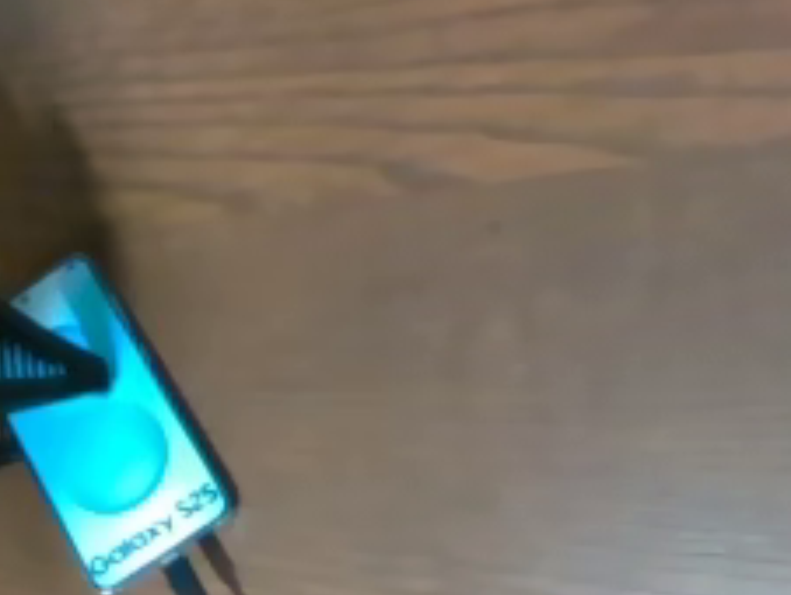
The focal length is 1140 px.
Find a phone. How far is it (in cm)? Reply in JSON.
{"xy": [127, 467], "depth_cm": 49.4}
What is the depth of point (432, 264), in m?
0.43
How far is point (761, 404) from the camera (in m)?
0.37
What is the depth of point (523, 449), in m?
0.42
